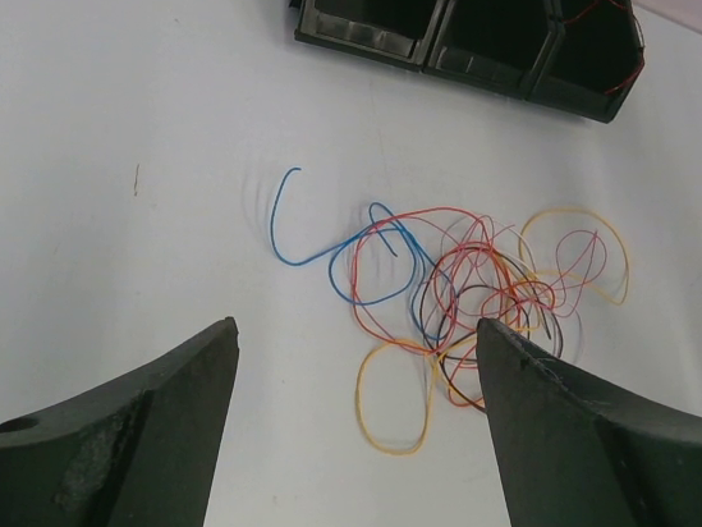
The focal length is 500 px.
The surface at (400, 206) is how far from the camera?
a. 17 inches b. 9 inches c. 2 inches d. 5 inches
a
Can you tell how far the surface at (677, 334) is from the camera?
a. 44 inches b. 21 inches c. 31 inches
b
Report the depth value at the surface at (524, 270).
a. 2 inches b. 19 inches c. 4 inches d. 9 inches
b
please estimate depth for the surface at (492, 187)
a. 11 inches b. 55 inches c. 33 inches d. 19 inches
d
Check whether the distance from the camera to the surface at (388, 265) is below 35 inches.
a. Yes b. No
a
how far away is the surface at (567, 105) from the camera in this shot
a. 21 inches b. 10 inches c. 2 inches d. 5 inches
a
How far away from the viewer does the surface at (393, 125) sit?
a. 32 inches b. 18 inches
b
Between the surface at (492, 187) and the surface at (524, 270), what's the distance?
a. 3 inches b. 2 inches
a
